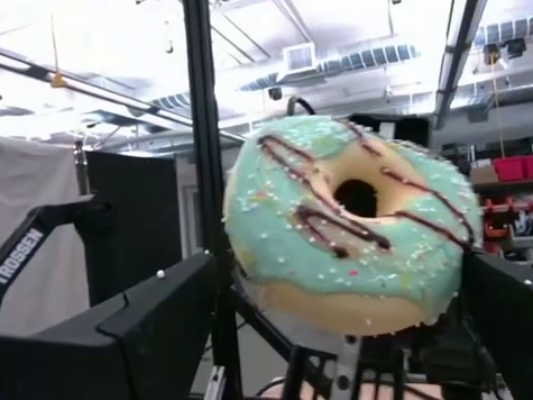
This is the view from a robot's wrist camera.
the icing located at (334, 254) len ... 7.7 cm
